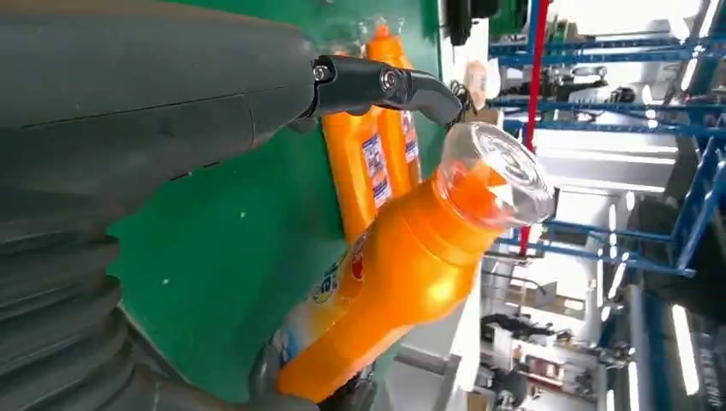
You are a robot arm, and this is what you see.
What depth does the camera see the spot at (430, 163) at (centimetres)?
88.9 cm
